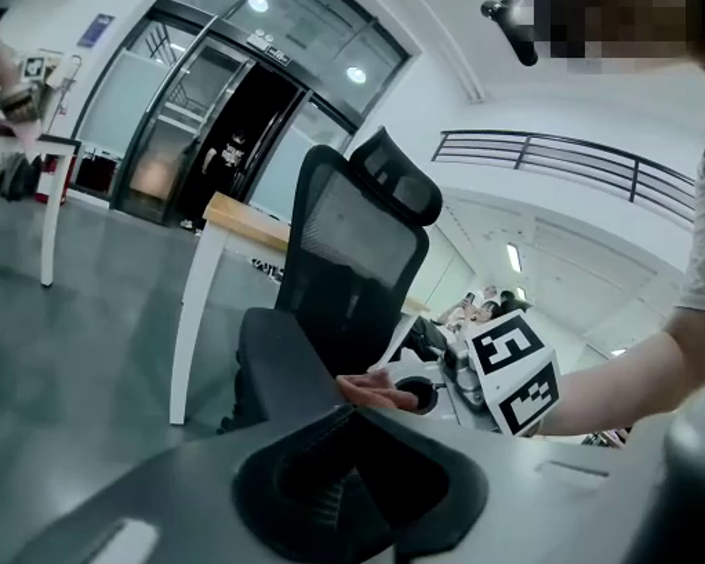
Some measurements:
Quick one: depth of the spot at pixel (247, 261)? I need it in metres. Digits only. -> 2.645
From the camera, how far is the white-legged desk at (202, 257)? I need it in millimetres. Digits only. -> 409
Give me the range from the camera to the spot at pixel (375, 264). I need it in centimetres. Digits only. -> 60.9
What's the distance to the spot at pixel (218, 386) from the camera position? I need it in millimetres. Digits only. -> 768
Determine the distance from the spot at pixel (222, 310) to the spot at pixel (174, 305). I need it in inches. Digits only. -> 13.1
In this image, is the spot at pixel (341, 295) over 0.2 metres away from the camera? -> Yes
